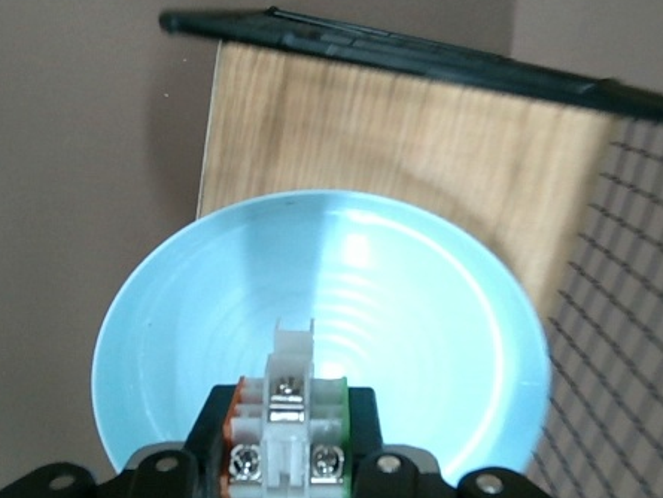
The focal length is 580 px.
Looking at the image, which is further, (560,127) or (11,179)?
(11,179)

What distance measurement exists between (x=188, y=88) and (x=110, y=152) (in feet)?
0.222

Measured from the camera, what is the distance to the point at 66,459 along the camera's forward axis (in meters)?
0.477

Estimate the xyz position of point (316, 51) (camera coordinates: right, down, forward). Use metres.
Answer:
(-0.005, -0.071, 0.203)

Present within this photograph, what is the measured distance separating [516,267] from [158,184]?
0.245 meters

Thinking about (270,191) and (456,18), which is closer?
(270,191)

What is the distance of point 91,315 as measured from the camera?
0.417m

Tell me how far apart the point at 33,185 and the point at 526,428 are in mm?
334

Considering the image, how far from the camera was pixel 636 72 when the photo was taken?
363 millimetres

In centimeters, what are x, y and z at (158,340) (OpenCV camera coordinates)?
(-7.1, 3.7, 23.8)

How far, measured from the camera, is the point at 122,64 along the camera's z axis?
0.355 meters

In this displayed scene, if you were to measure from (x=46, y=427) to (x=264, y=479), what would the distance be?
39.0 centimetres

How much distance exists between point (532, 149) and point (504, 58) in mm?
158

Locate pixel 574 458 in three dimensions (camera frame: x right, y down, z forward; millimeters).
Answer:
(197, 169, 474)

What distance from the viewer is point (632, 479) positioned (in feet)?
1.564

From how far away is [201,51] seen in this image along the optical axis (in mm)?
353

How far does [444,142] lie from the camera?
219mm

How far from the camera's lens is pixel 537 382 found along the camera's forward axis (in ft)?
0.778

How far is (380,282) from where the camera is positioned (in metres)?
0.231

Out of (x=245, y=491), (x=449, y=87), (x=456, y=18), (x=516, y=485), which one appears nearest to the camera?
(x=516, y=485)

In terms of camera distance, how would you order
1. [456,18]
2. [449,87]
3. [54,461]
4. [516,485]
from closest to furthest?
[516,485] < [449,87] < [456,18] < [54,461]

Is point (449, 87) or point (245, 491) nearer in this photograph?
point (245, 491)

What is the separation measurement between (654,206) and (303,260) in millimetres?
295
